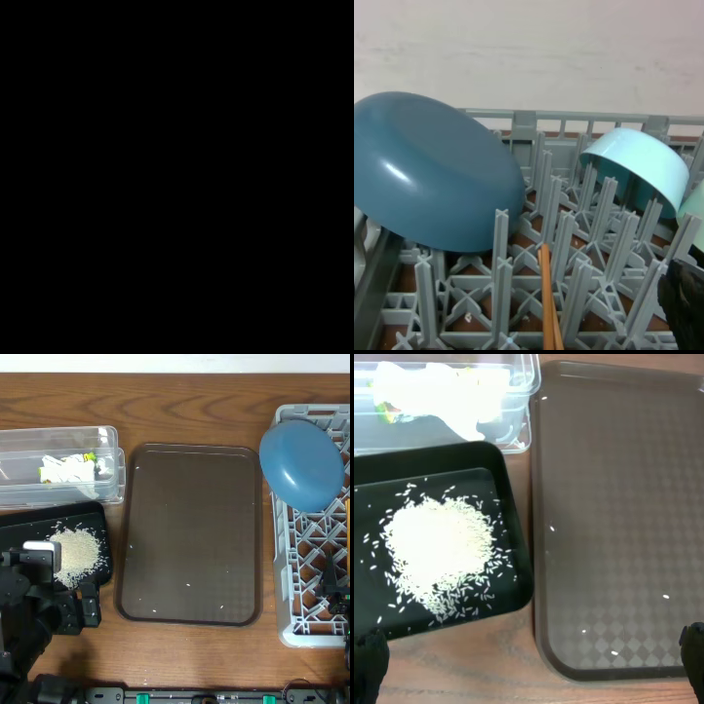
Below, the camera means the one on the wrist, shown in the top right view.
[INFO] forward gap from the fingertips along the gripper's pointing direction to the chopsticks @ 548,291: 5.0 inches
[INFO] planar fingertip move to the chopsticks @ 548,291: 1.5 inches right; 5.0 inches down
